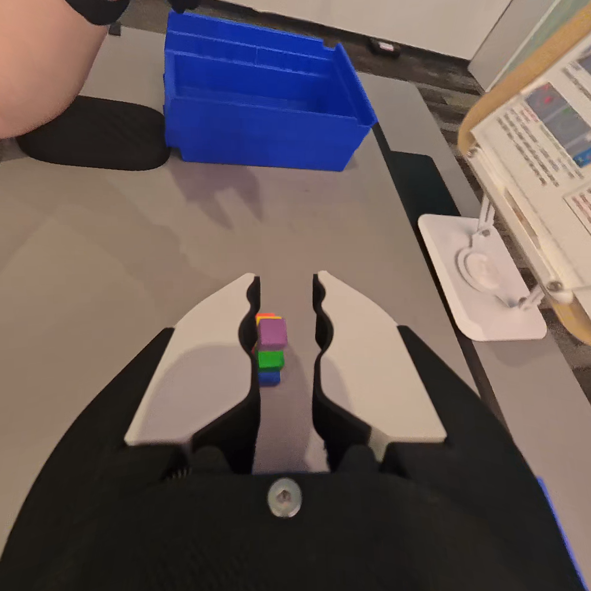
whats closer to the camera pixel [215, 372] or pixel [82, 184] pixel [215, 372]
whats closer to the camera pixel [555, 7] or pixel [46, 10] pixel [46, 10]
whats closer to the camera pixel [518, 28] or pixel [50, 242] pixel [50, 242]
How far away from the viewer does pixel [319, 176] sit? 49.4 cm
